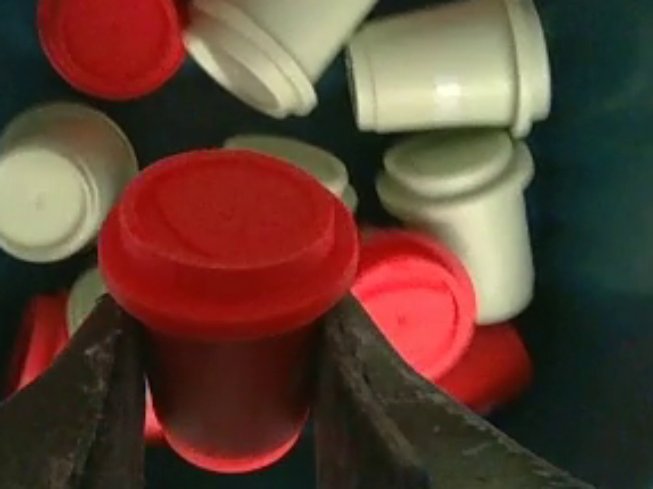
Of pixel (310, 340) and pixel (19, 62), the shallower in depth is pixel (310, 340).
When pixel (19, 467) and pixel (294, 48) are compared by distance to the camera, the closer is pixel (19, 467).
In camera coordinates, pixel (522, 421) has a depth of 0.23 m.
